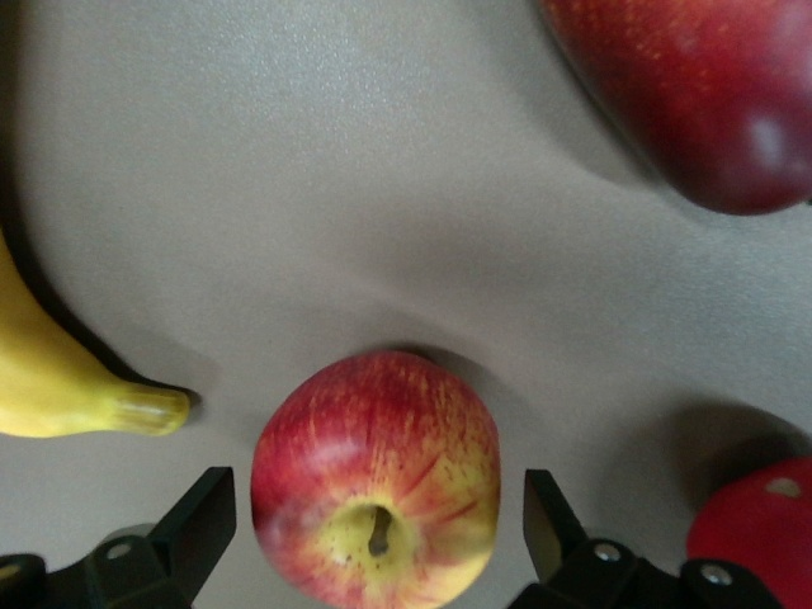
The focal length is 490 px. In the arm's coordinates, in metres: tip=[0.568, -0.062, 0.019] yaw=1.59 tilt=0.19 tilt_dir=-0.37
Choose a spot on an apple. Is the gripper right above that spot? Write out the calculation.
Apple: pixel (376, 496)
Going straight down, the gripper lands at: (379, 495)
Gap right in the picture ≈ 0.006 m
Gap up in the picture ≈ 0.027 m
Picture right, in the arm's axes = (cos(yaw), sin(yaw)) = (cos(1.59), sin(1.59)) = (-0.019, 1.000)
Picture up, in the arm's axes = (-sin(yaw), cos(yaw)) = (-1.000, -0.019)
Move = gap right × picture right + gap up × picture up = 0.006 × (-0.019, 1.000) + 0.027 × (-1.000, -0.019) = (-0.027, 0.005) m
New position = tip + move = (0.568, -0.062) + (-0.027, 0.005) = (0.541, -0.057) m
Length of the move = √((-0.027)² + 0.005²) = 0.027 m
Lined up (within 0.02 m)? 0.027 ≥ 0.02, so no
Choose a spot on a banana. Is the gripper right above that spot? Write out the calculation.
Banana: pixel (57, 381)
Going straight down, the gripper lands at: (379, 495)
Gap right in the picture ≈ -0.109 m
Gap up in the picture ≈ 0.039 m
Picture right, in the arm's axes = (cos(yaw), sin(yaw)) = (cos(1.59), sin(1.59)) = (-0.019, 1.000)
Picture up, in the arm's axes = (-sin(yaw), cos(yaw)) = (-1.000, -0.019)
Move = gap right × picture right + gap up × picture up = -0.109 × (-0.019, 1.000) + 0.039 × (-1.000, -0.019) = (-0.037, -0.110) m
New position = tip + move = (0.568, -0.062) + (-0.037, -0.110) = (0.531, -0.172) m
Length of the move = √((-0.037)² + (-0.110)²) = 0.116 m
Lined up (within 0.02 m)? 0.116 ≥ 0.02, so no
